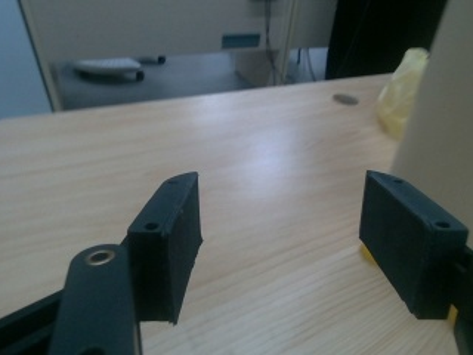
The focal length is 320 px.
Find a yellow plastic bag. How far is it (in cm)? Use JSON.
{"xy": [396, 96], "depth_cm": 50.1}
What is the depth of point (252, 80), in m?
2.04
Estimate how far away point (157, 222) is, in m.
0.07
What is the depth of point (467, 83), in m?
0.18
